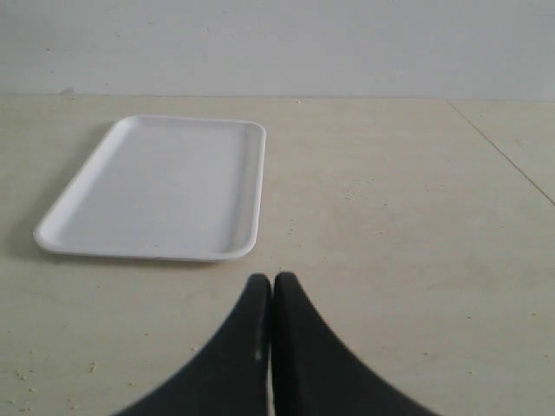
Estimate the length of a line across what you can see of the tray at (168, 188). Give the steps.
True size ≈ 19.7 cm
Edges: (70, 182), (260, 194)
Size in the image = √((260 − 70)² + (194 − 182)²) = 190 px
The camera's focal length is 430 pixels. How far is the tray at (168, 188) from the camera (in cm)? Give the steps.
Distance from the camera = focal length × true size ÷ size in the image = 430 × 19.7 ÷ 190 = 44.6 cm
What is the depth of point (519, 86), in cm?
68.0
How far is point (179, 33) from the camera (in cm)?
59.9
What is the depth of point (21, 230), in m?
0.396
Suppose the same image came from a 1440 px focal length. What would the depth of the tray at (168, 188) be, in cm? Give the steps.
Distance from the camera = focal length × true size ÷ size in the image = 1440 × 19.7 ÷ 190 = 149.3 cm
